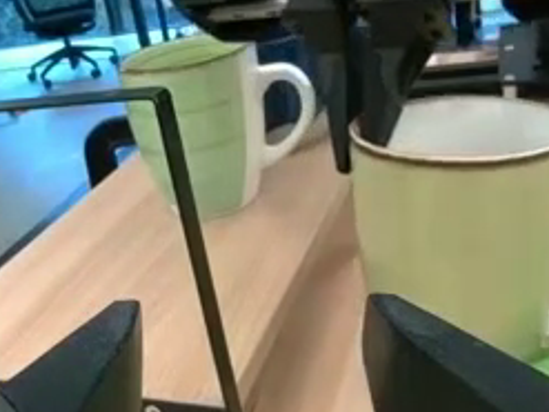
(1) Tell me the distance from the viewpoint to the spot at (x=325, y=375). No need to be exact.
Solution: 39 cm
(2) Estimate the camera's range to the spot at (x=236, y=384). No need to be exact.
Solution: 31 cm
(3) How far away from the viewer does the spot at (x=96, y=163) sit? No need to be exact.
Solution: 74 cm
